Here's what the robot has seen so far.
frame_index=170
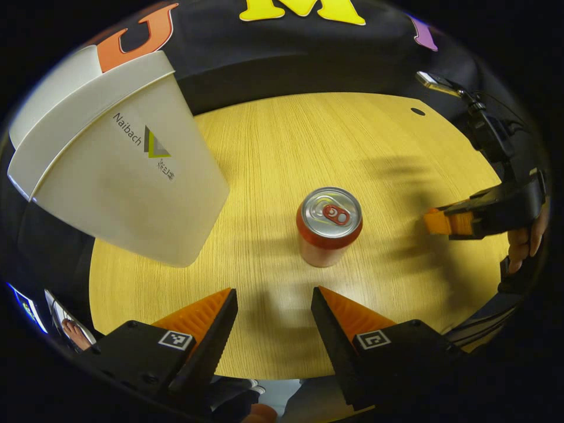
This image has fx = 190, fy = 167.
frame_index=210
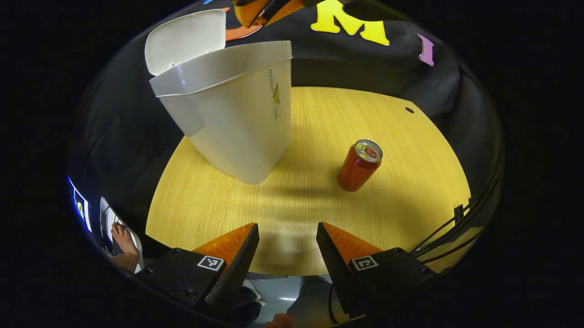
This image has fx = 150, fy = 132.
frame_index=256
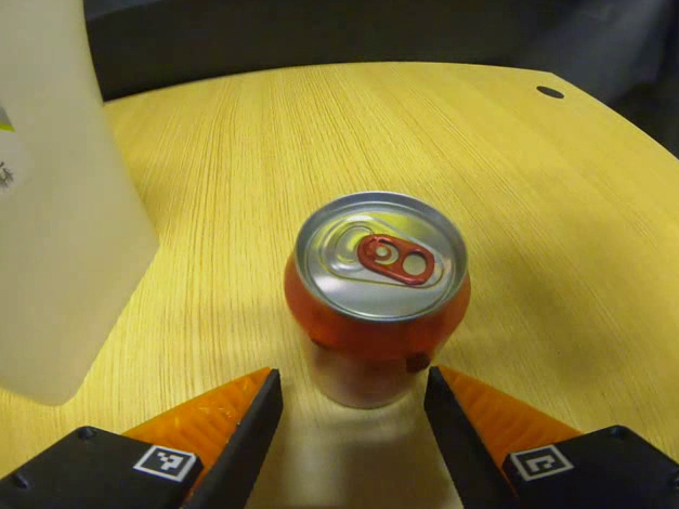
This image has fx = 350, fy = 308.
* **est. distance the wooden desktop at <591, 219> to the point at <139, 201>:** 37.1 centimetres.
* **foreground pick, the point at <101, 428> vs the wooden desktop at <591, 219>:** The point at <101, 428>.
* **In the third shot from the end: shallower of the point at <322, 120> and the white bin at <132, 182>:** The white bin at <132, 182>.
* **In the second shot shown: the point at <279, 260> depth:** 21.2 centimetres.
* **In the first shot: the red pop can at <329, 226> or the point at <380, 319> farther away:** The red pop can at <329, 226>.
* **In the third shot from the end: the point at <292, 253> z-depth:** 24.7 centimetres.
